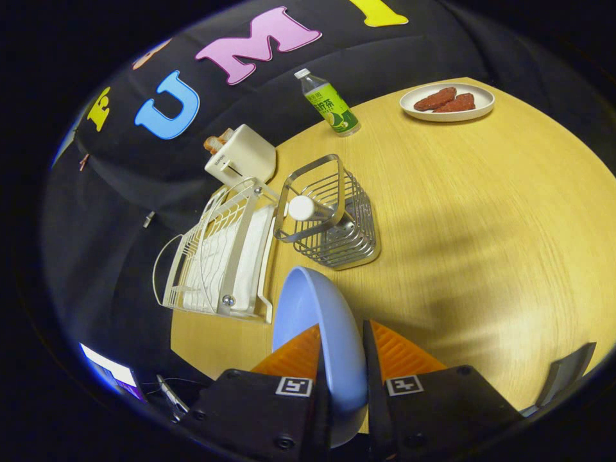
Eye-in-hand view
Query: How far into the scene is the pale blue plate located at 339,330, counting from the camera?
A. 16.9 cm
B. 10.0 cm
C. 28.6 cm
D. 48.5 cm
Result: B
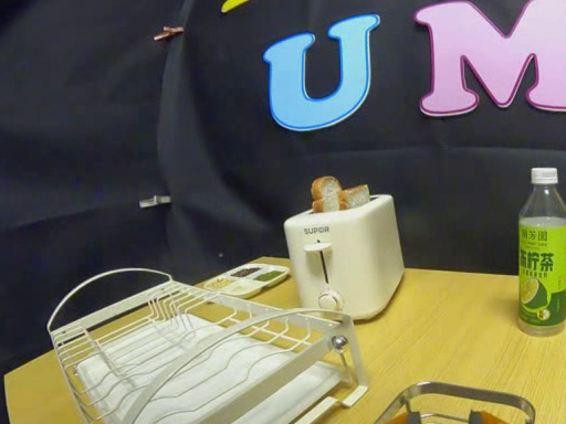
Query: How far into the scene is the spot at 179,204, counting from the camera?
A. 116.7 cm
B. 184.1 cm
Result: A
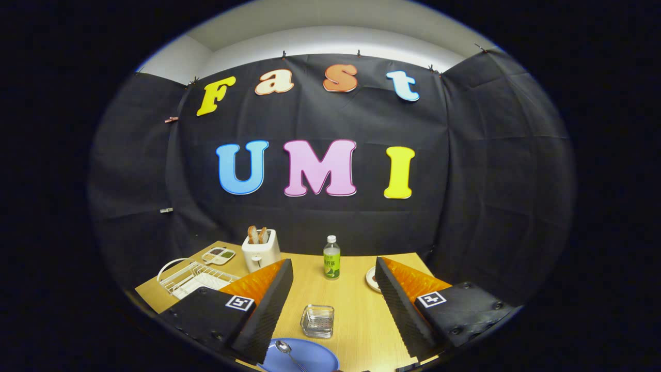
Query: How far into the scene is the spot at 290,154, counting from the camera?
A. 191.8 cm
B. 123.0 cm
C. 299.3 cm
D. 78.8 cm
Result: D
